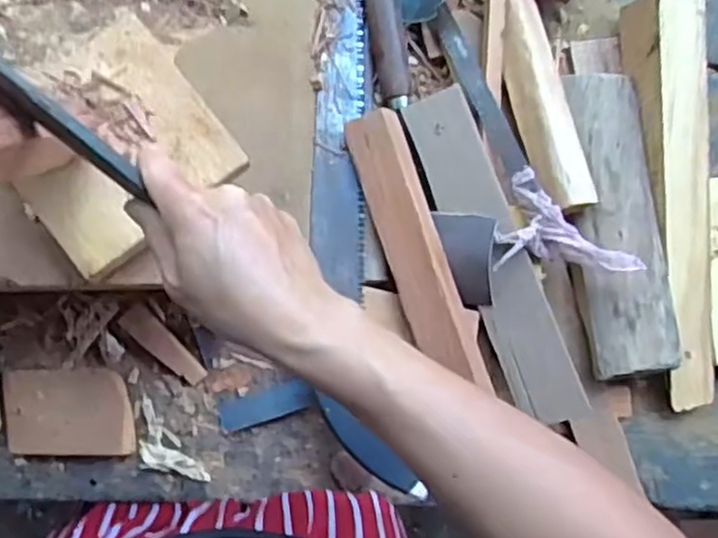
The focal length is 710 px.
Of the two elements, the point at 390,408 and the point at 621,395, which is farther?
the point at 621,395

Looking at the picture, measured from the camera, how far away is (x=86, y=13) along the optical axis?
1.719ft

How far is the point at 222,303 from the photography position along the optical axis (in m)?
0.361

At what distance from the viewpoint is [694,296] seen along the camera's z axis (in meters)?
0.688

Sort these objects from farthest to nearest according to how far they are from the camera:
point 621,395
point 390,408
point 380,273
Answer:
point 621,395, point 380,273, point 390,408

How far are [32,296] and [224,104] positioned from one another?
261 millimetres

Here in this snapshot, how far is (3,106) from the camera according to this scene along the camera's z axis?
361 millimetres

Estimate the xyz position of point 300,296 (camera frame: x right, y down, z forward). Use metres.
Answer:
(-0.030, 0.014, 0.360)

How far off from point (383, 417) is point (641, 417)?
0.465 meters

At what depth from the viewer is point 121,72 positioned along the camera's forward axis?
0.492 meters

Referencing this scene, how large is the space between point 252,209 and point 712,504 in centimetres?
59.3

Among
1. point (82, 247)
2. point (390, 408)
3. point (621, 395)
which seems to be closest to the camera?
point (390, 408)

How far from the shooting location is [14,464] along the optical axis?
639 millimetres

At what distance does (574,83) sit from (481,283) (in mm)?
219

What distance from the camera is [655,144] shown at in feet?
2.215

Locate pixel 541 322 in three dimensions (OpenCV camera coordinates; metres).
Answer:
(0.163, 0.047, 0.641)

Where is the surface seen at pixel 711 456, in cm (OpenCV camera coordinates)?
(35.2, 18.6, 72.6)

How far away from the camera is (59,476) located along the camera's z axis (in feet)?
2.123

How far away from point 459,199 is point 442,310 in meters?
0.111

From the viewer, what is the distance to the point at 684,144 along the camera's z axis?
2.184 feet

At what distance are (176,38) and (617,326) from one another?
46.1 cm

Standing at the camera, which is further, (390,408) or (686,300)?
(686,300)

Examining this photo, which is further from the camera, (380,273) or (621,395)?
(621,395)
